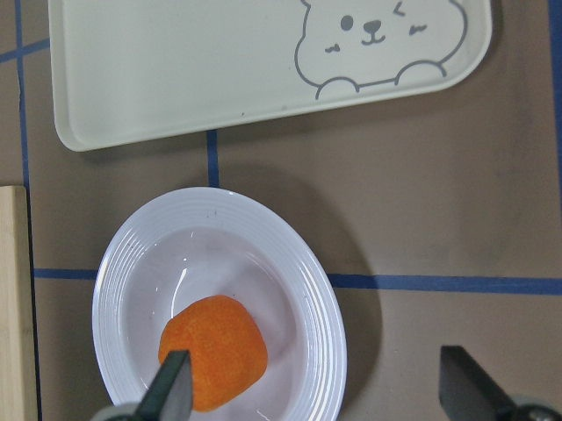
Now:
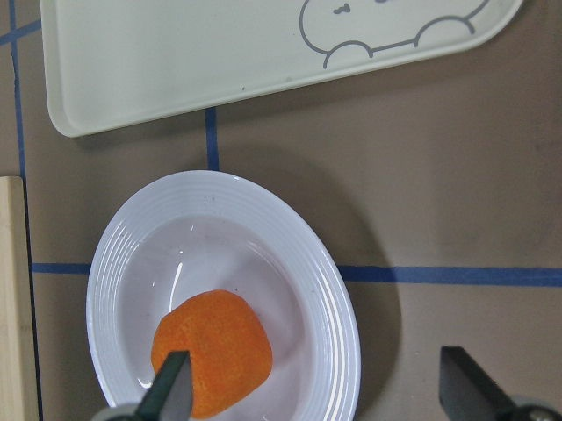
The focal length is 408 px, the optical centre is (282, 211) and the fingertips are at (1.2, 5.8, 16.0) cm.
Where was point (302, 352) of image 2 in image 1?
[294, 351]
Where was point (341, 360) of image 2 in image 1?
[329, 358]
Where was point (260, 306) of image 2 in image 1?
[256, 310]
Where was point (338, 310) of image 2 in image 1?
[327, 313]
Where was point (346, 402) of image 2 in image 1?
[333, 395]
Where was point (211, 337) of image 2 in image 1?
[214, 337]
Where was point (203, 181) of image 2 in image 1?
[206, 197]
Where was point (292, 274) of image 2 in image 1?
[287, 281]
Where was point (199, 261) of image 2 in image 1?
[200, 269]
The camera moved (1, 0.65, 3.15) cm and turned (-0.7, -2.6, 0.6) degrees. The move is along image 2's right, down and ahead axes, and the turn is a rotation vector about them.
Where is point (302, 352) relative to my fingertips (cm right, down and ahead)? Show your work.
Same point in image 1: (294, 351)
Lens distortion: small
Corrected for the turn = (294, 351) rotated by (0.7, 2.6, -0.6) degrees = (314, 346)
Parallax in x = 314 - 302 = 12 px
Pixels from centre = 314 - 282 = 32 px
Depth = (focal length * move right - pixels from centre * move ahead) / parallax = (408 * 1 - 32 * 3.15) / 12 = (408 - 100.8) / 12 = 307.2 / 12 = 25.6 cm
Right of the camera = (x - centre x) * depth / focal length = (302 - 282) * 25.6 / 408 = 1.3 cm
Down from the camera = (y - centre y) * depth / focal length = (352 - 211) * 25.6 / 408 = 8.8 cm
Offset = (right, down, depth) - fingertips = (1.3, 8.8, 25.6) - (1.2, 5.8, 16.0) = (0.1, 3.0, 9.6) cm
Would closing now pinch that exact spot? no
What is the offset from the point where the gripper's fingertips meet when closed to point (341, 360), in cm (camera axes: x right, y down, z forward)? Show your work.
Same point in image 1: (329, 358)
Lens distortion: small
Corrected for the turn = (329, 358) rotated by (0.7, 2.6, -0.6) degrees = (349, 353)
Parallax in x = 349 - 341 = 8 px, too small to triangulate
Estimated depth ~ 23.2 cm
Right of the camera = (x - centre x) * depth / focal length = (341 - 282) * 23.2 / 408 = 3.4 cm
Down from the camera = (y - centre y) * depth / focal length = (360 - 211) * 23.2 / 408 = 8.5 cm
Offset = (right, down, depth) - fingertips = (3.4, 8.5, 23.2) - (1.2, 5.8, 16.0) = (2.2, 2.7, 7.2) cm
Would closing now pinch that exact spot? no
